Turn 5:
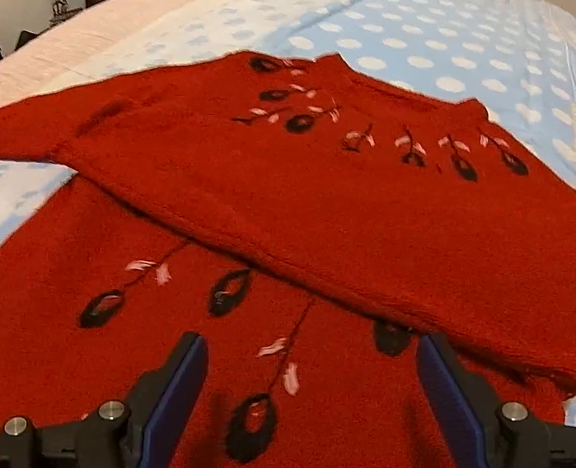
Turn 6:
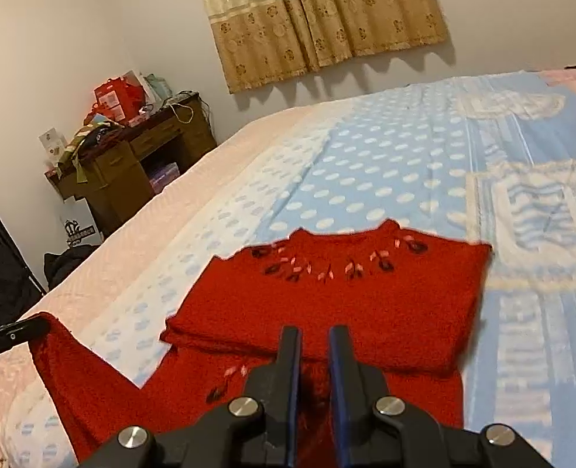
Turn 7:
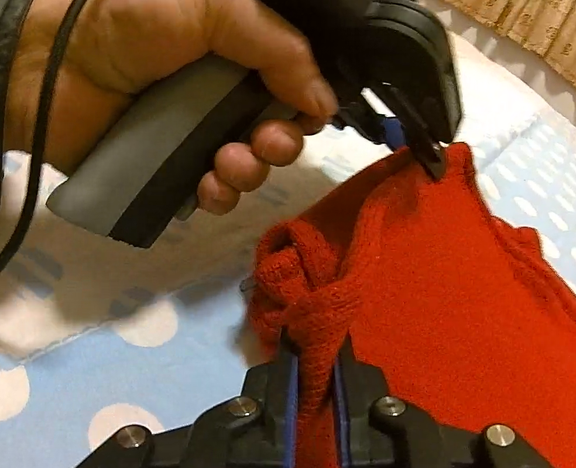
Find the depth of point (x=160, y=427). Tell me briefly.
4.4 inches or so.
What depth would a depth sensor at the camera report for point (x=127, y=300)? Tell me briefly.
Approximately 5.7 inches.
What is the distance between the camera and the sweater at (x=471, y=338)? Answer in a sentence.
That's 6.9 inches.
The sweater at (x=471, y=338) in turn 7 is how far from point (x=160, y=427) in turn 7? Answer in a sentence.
It's about 6.4 inches.
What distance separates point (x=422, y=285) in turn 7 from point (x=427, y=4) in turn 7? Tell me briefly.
Around 91.4 inches, point to point.
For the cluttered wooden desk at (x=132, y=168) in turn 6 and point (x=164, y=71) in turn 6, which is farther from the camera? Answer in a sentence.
Point (x=164, y=71) in turn 6 is deeper.
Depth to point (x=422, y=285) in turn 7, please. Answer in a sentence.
I'd estimate 7.3 inches.
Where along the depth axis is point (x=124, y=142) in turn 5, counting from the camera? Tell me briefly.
Maybe 9.5 inches.
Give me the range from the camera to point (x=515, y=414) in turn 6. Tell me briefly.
8.2 inches.
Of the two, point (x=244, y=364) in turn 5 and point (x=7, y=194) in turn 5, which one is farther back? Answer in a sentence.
That would be point (x=7, y=194) in turn 5.
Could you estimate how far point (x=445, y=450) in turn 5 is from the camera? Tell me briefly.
4.6 inches from the camera.
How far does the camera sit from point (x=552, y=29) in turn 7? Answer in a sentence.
I'd say 49.7 inches.
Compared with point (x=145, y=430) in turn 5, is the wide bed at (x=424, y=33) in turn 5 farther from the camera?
yep
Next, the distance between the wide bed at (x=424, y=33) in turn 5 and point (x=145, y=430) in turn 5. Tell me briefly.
Close to 20.8 inches.
